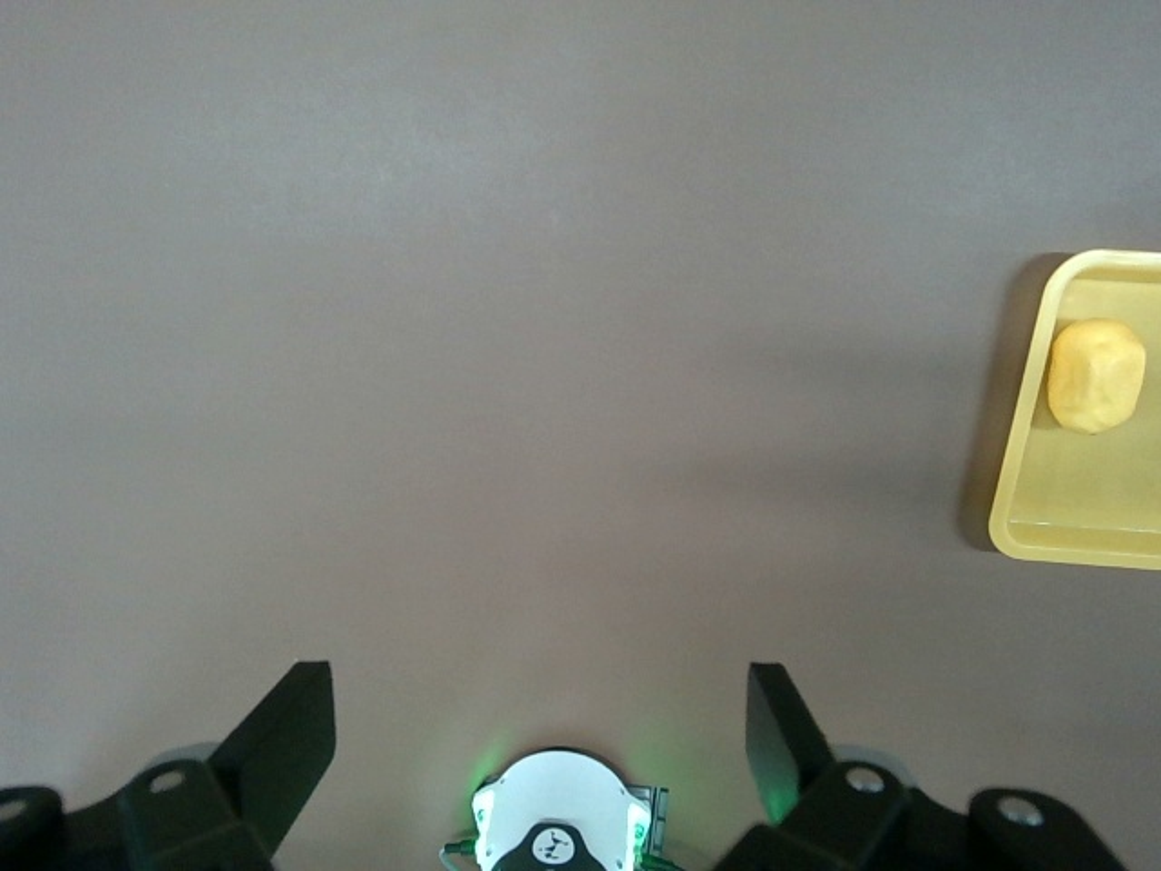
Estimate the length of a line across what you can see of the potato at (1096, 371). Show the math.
Real size: about 9.0 cm
Edge pixels: (1090, 433), (1102, 319)
Size in pixels = sqrt((1102 - 1090)^2 + (433 - 319)^2) = 115 px
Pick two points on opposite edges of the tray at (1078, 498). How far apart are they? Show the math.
Real size: about 26.1 cm
Edge pixels: (1074, 256), (1074, 561)
Size in pixels = 561 - 256 = 305 px
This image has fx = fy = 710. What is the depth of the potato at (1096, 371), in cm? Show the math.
Depth = focal length * real size / size in pixels = 710 * 9.0 / 115 = 55.6 cm
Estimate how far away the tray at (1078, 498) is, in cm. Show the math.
Depth = focal length * real size / size in pixels = 710 * 26.1 / 305 = 60.8 cm
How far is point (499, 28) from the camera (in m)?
0.543
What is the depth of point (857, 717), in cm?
68.2
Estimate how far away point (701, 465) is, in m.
0.627
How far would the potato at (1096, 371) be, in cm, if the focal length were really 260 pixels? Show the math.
Depth = focal length * real size / size in pixels = 260 * 9.0 / 115 = 20.3 cm
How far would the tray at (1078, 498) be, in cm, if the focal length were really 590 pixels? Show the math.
Depth = focal length * real size / size in pixels = 590 * 26.1 / 305 = 50.5 cm
